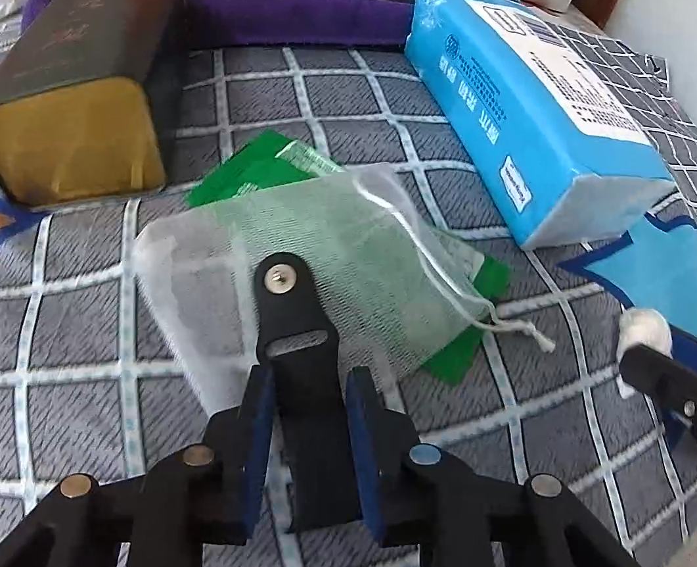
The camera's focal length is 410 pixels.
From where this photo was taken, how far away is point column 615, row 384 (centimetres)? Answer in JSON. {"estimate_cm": 15.0}
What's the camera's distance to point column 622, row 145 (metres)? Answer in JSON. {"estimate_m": 0.142}
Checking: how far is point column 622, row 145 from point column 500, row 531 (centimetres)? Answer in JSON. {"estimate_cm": 16.1}
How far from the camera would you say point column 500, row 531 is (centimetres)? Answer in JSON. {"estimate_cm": 6.6}
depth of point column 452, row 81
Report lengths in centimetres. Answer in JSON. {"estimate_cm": 19.0}
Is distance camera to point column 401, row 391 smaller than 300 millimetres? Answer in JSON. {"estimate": true}
